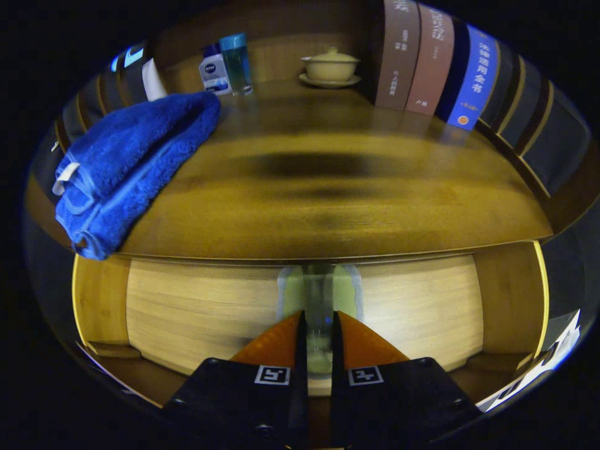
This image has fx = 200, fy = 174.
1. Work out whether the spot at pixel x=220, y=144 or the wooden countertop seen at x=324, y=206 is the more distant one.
The spot at pixel x=220, y=144
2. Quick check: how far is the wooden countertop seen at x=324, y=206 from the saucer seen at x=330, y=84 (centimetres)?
Around 22.3 cm
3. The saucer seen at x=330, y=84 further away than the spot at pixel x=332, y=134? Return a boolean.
True
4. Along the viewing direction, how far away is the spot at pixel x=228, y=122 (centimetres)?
Around 17.9 cm
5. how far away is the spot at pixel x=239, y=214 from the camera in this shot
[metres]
Around 0.115 m
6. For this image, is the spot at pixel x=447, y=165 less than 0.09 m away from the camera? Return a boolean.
False
